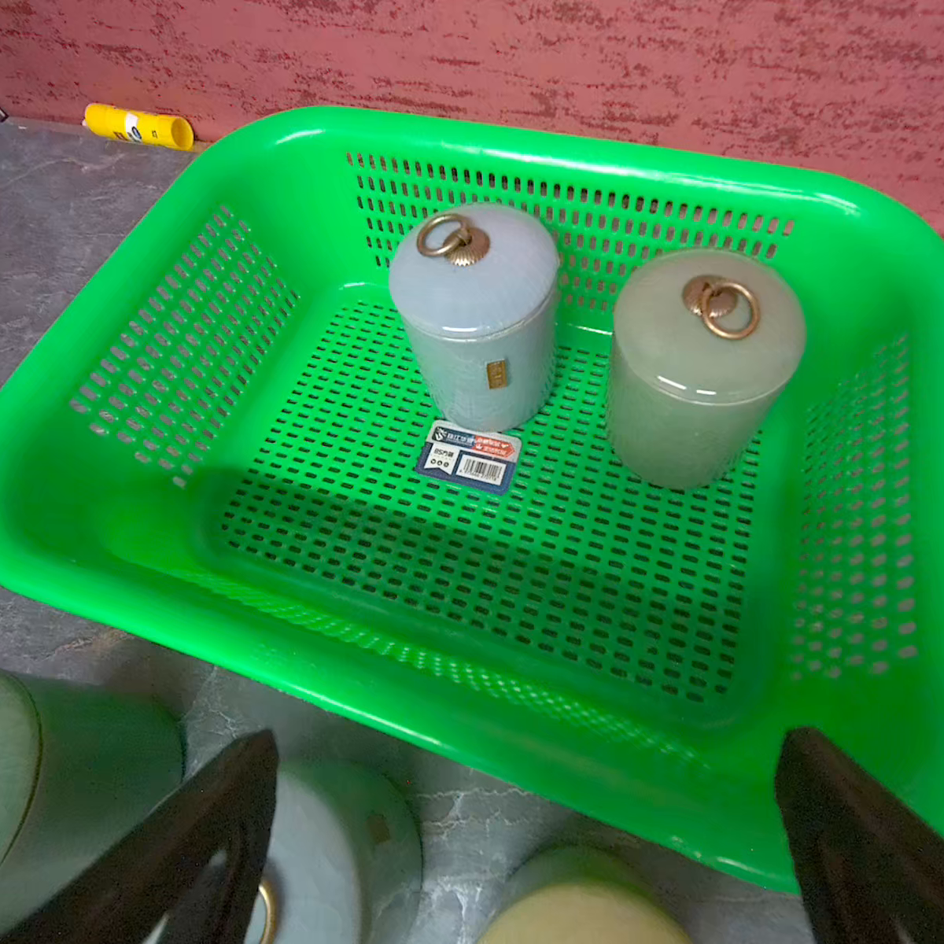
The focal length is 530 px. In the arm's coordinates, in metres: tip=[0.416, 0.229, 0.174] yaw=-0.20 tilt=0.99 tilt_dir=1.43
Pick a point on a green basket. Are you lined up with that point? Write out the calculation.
Green basket: at (598, 634)
Spot straight below the gripper: (538, 774)
Offset right in the picture: about 0.025 m
Offset up in the picture: about 0.058 m
Picture right, in the arm's axes = (cos(yaw), sin(yaw)) = (cos(-0.20), sin(-0.20)) = (0.980, -0.199)
Picture up, in the arm's axes = (-sin(yaw), cos(yaw)) = (0.199, 0.980)
Move = offset right * picture right + offset up * picture up = 0.025 * (0.980, -0.199) + 0.058 * (0.199, 0.980) = (0.036, 0.052) m
Target = tip + move = (0.416, 0.229) + (0.036, 0.052) = (0.452, 0.281) m
Distance to move = sqrt(0.036^2 + 0.052^2) = 0.063 m
Lined up (within 0.02 m)? 0.063 >= 0.02, so no
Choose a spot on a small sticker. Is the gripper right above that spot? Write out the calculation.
Small sticker: at (466, 457)
Spot straight below the gripper: (538, 774)
Offset right in the picture: about -0.044 m
Offset up in the picture: about 0.149 m
Picture right, in the arm's axes = (cos(yaw), sin(yaw)) = (cos(-0.20), sin(-0.20)) = (0.980, -0.199)
Picture up, in the arm's axes = (-sin(yaw), cos(yaw)) = (0.199, 0.980)
Move = offset right * picture right + offset up * picture up = -0.044 * (0.980, -0.199) + 0.149 * (0.199, 0.980) = (-0.013, 0.155) m
Target = tip + move = (0.416, 0.229) + (-0.013, 0.155) = (0.403, 0.384) m
Distance to move = sqrt((-0.013)^2 + 0.155^2) = 0.156 m
Lined up (within 0.02 m)? 0.156 >= 0.02, so no
